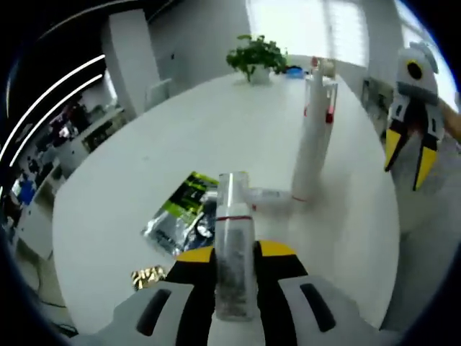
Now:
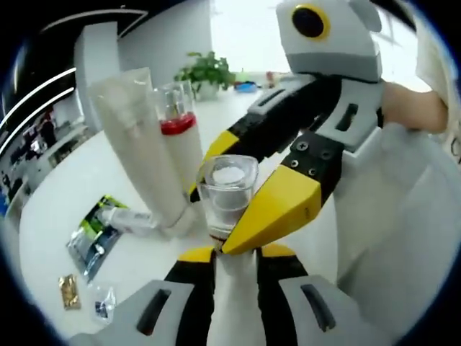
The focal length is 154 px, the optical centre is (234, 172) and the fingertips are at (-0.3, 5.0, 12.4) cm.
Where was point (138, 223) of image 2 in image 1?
[269, 201]
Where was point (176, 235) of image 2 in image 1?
[299, 210]
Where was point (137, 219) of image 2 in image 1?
[267, 197]
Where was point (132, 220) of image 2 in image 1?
[260, 198]
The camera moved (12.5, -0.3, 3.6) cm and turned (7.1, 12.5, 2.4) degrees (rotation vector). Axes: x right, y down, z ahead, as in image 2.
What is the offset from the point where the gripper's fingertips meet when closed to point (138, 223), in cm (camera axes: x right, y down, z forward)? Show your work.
Match in image 1: (269, 201)
Lens distortion: too large to triangulate
Depth by eye ≈ 15.9 cm
Right of the camera ≈ -12.1 cm
Down from the camera ≈ 6.4 cm
From the fingertips = (right, down, depth) - fingertips = (-12.1, 6.4, 15.9) - (-0.3, 5.0, 12.4) = (-11.8, 1.4, 3.5) cm
Between the fingers? no
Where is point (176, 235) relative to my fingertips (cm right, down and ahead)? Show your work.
Match in image 1: (299, 210)
Lens distortion: too large to triangulate
Depth by eye ≈ 17.0 cm
Right of the camera ≈ -7.1 cm
Down from the camera ≈ 7.8 cm
From the fingertips = (right, down, depth) - fingertips = (-7.1, 7.8, 17.0) - (-0.3, 5.0, 12.4) = (-6.8, 2.8, 4.6) cm
Between the fingers? no
